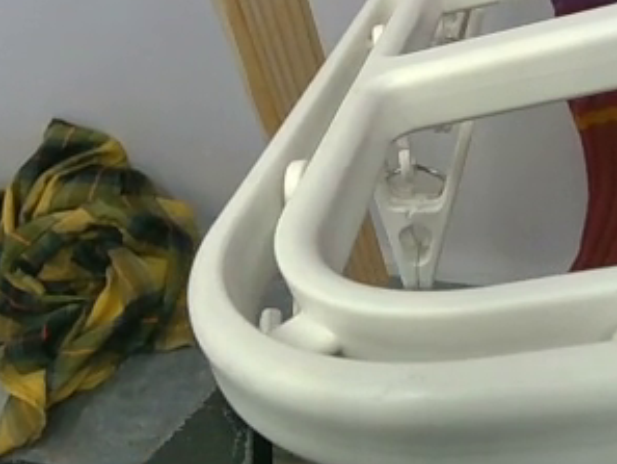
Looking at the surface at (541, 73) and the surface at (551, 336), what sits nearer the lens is the surface at (551, 336).
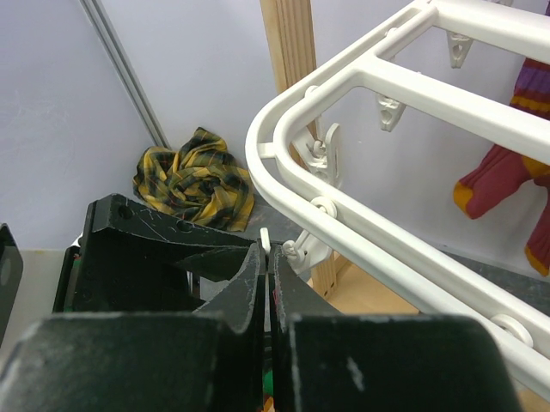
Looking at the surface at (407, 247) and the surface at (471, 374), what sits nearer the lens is the surface at (471, 374).
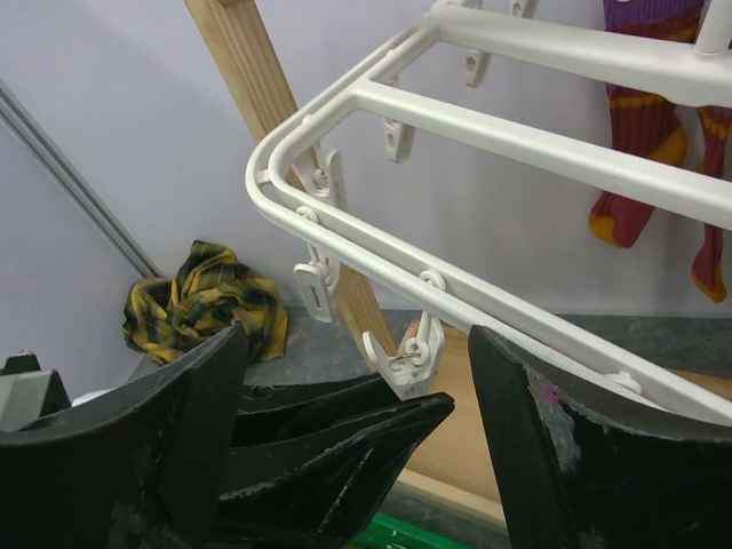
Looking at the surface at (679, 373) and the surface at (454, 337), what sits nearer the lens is the surface at (679, 373).
